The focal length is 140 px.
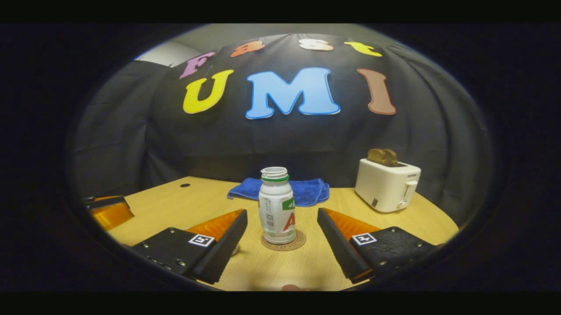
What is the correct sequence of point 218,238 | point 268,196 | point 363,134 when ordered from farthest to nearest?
point 363,134, point 268,196, point 218,238

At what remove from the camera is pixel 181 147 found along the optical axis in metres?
0.529

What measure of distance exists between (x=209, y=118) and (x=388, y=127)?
75.3 centimetres

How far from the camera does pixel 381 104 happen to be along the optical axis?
39.9 centimetres

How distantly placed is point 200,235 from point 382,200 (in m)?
0.389

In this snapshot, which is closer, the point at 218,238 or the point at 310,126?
the point at 218,238

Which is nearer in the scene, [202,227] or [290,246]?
[202,227]

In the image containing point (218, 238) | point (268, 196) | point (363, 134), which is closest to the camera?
point (218, 238)

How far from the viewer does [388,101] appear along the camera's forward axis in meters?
0.387

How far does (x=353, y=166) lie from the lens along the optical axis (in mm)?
486

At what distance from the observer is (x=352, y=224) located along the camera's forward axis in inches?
3.85

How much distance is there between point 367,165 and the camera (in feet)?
1.243

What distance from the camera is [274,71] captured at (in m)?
0.448

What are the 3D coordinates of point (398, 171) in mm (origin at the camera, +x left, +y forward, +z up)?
(-278, 246, -29)

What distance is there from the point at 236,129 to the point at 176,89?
16.98 inches

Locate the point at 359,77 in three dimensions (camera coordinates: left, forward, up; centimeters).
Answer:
(-30.6, 39.2, 37.4)

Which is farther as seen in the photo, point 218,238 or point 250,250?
point 250,250

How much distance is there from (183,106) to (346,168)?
79.2cm

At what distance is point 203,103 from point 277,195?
59.4 centimetres

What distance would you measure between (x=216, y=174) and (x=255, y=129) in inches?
11.67

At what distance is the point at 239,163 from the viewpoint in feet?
1.954

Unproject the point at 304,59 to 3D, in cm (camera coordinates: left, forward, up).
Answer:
(-9.1, 40.8, 45.9)

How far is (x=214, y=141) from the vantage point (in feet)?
1.839
